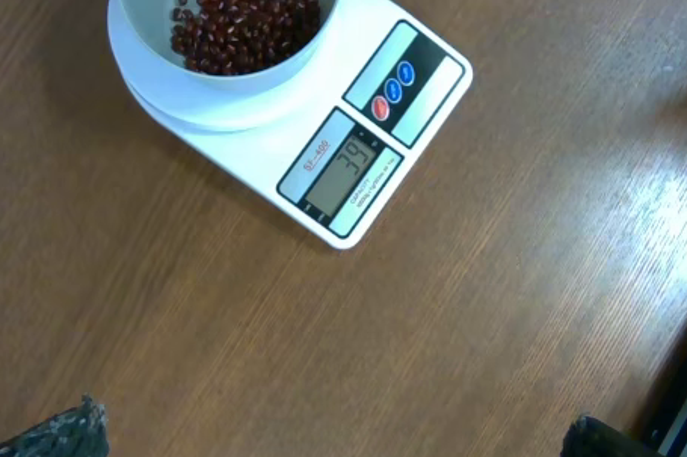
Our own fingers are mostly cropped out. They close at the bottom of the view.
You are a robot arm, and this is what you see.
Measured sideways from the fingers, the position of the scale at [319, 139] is 1.5 cm to the left.
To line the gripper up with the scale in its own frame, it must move 0.7 cm up.
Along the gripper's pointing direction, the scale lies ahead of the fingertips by 24.6 cm.
